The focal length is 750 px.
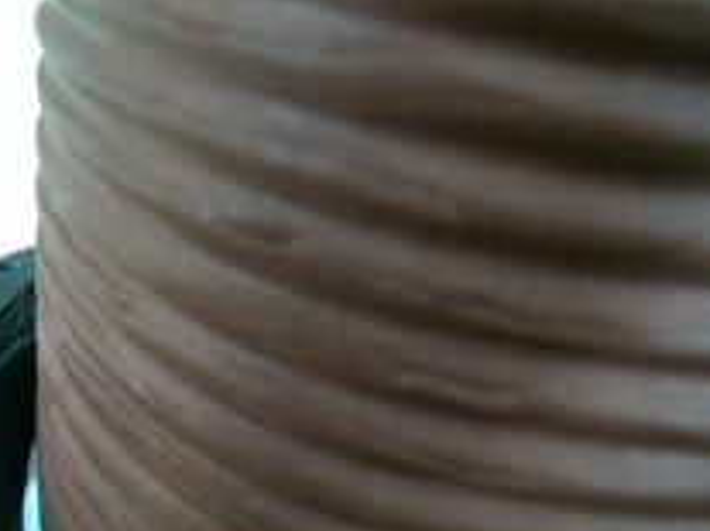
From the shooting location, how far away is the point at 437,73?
0.046 meters

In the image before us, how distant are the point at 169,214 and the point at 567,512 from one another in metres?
0.036

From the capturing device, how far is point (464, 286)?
50mm

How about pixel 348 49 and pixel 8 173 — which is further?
pixel 8 173

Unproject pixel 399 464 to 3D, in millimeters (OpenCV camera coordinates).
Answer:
(3, 14, 54)

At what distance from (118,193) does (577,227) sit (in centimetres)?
3.4

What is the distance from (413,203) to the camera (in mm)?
49

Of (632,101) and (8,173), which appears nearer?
(632,101)

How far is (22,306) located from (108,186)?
35 millimetres

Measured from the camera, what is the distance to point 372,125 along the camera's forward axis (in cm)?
4.8

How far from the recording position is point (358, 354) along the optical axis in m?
0.052

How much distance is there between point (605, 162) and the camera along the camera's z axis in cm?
4.7

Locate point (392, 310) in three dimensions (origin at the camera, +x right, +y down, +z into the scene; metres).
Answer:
(0.003, 0.003, 0.051)

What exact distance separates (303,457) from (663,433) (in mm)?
26

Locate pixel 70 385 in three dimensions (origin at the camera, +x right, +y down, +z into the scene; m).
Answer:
(-0.026, 0.011, 0.067)

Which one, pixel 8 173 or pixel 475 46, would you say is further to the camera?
pixel 8 173

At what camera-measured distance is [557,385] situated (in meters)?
0.051

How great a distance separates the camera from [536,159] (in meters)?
0.047

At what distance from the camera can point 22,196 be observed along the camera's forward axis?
5.47 inches
